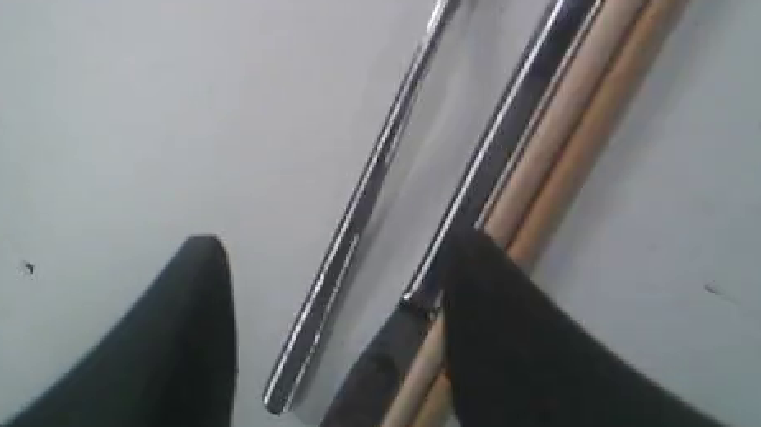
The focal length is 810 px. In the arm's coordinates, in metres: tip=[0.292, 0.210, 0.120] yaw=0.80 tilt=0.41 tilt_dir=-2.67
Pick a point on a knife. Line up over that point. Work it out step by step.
Knife: pixel (501, 145)
Spot straight below the gripper: (474, 151)
Gap right in the image: about 0.007 m
Gap up in the image: about 0.003 m
Image right, in the arm's axes = (cos(yaw), sin(yaw)) = (cos(0.80), sin(0.80)) = (0.697, 0.717)
Image up, in the arm's axes = (-sin(yaw), cos(yaw)) = (-0.717, 0.697)
Move = gap right * image right + gap up * image up = 0.007 * (0.697, 0.717) + 0.003 * (-0.717, 0.697) = (0.003, 0.007) m
Target = tip + move = (0.292, 0.210) + (0.003, 0.007) = (0.295, 0.217) m
Length of the move = sqrt(0.003^2 + 0.007^2) = 0.008 m
Lined up already (within 0.02 m)? 0.008 < 0.02, so yes
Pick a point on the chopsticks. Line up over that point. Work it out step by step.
Chopsticks: pixel (630, 48)
Spot straight below the gripper: (474, 151)
Gap right in the image: about 0.038 m
Gap up in the image: about 0.033 m
Image right, in the arm's axes = (cos(yaw), sin(yaw)) = (cos(0.80), sin(0.80)) = (0.697, 0.717)
Image up, in the arm's axes = (-sin(yaw), cos(yaw)) = (-0.717, 0.697)
Move = gap right * image right + gap up * image up = 0.038 * (0.697, 0.717) + 0.033 * (-0.717, 0.697) = (0.003, 0.050) m
Target = tip + move = (0.292, 0.210) + (0.003, 0.050) = (0.295, 0.260) m
Length of the move = sqrt(0.003^2 + 0.050^2) = 0.050 m
Lined up already (within 0.02 m)? 0.050 >= 0.02, so no
